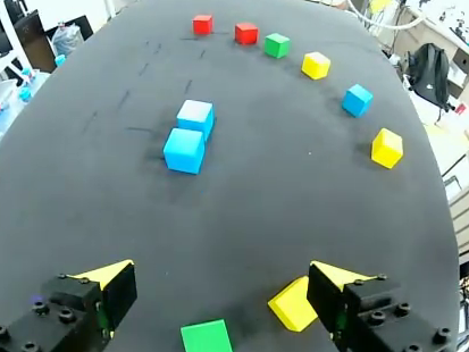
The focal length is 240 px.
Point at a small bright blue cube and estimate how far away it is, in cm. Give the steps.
Position in the image: (183, 150)
Endpoints: (180, 170), (187, 130)
Size in pixels = sqrt((187 - 180)^2 + (170 - 130)^2) = 41 px
Actual size ≈ 3.9 cm
Distance from the camera = focal length * actual size / size in pixels = 240 * 3.9 / 41 = 22.8 cm
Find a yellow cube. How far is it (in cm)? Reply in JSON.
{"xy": [387, 150], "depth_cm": 22.2}
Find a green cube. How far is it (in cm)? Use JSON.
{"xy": [206, 340], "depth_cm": 13.3}
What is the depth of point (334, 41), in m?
0.408
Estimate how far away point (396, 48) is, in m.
1.412
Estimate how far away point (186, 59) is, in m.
0.346
